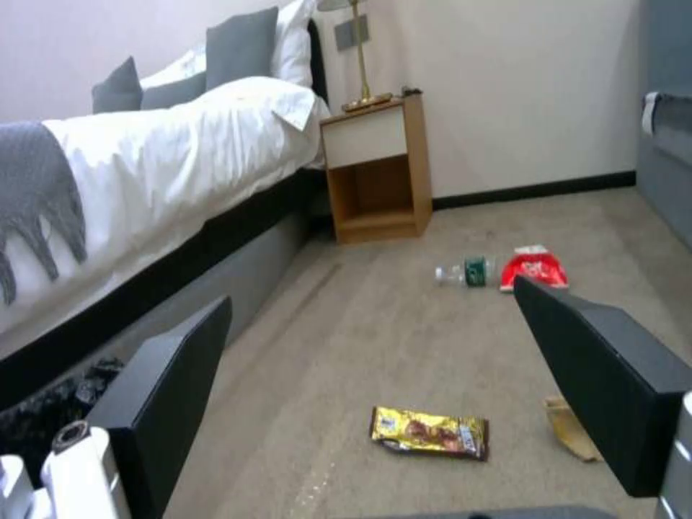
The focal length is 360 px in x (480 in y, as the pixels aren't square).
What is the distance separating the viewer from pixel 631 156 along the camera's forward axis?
1.408 meters

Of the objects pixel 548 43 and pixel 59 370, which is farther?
pixel 548 43

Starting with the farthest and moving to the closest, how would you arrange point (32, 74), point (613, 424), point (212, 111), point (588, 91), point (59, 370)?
1. point (32, 74)
2. point (588, 91)
3. point (212, 111)
4. point (59, 370)
5. point (613, 424)

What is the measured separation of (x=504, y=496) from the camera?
0.509 metres

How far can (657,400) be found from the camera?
72 millimetres

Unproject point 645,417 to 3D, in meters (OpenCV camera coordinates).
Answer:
(0.063, 0.025, 0.074)

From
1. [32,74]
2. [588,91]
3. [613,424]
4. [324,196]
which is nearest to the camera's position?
[613,424]

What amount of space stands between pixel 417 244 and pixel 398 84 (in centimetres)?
63.8

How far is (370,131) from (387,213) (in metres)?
0.315

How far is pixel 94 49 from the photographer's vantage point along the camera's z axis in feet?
7.521

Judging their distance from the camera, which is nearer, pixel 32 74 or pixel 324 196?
pixel 324 196

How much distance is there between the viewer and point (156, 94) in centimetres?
189.3

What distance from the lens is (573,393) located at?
0.100 m

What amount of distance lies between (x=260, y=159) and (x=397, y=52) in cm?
84.6

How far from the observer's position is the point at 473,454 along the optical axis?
567 millimetres

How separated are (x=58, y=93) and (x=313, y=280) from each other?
2425 mm

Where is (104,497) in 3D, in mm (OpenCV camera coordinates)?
(-43, 32, 63)

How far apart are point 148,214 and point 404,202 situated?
1.184 metres

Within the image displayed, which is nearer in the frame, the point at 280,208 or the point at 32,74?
the point at 280,208

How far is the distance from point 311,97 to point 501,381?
970 mm

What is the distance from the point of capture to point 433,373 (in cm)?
76.8

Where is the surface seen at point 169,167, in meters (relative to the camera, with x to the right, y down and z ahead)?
(-0.437, -0.166, 0.883)

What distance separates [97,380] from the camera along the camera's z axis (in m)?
0.421
